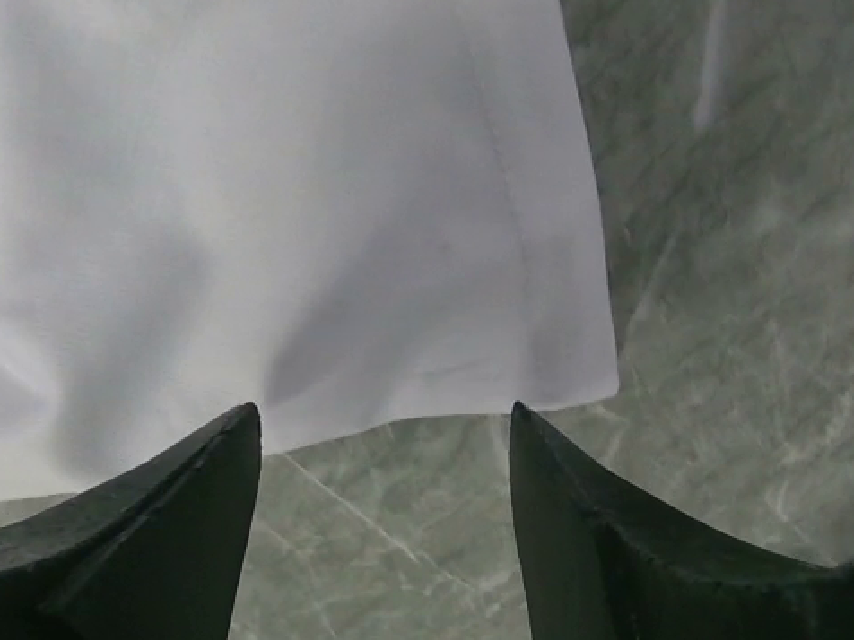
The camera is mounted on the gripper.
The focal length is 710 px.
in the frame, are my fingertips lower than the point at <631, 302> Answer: yes
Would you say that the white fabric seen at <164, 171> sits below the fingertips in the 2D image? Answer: no
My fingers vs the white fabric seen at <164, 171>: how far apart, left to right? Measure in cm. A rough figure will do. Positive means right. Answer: -4
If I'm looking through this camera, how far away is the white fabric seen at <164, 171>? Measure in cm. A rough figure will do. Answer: 14
